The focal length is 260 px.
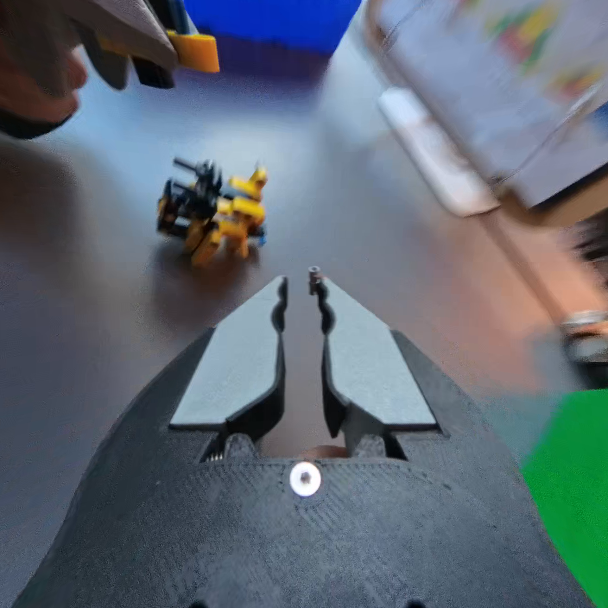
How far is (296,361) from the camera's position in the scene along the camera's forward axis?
7.37 inches

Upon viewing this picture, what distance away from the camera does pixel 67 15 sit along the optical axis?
78mm

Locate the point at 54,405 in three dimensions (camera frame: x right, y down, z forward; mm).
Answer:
(-129, 52, 132)

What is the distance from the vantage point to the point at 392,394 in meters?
0.072

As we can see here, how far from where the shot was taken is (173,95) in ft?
0.770

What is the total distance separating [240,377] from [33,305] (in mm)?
151

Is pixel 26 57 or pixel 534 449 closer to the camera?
pixel 26 57

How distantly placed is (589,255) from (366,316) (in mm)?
1986

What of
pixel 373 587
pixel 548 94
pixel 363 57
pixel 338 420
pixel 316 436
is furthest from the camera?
pixel 363 57

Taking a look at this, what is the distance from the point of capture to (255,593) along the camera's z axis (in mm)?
37

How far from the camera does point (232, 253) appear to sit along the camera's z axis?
0.656 ft

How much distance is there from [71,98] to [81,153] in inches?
1.54

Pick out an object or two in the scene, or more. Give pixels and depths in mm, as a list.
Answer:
- blue bin (269,26): 306 mm
- grey table (329,164): 283 mm
- small grey pin (312,279): 141 mm
- yellow beam (196,52): 83 mm

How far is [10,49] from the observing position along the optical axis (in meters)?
0.100

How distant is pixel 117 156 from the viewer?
193 mm

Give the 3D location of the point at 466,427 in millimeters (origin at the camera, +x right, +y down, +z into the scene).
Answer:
(40, 31, 63)

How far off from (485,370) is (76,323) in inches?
13.21

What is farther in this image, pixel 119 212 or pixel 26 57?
pixel 119 212
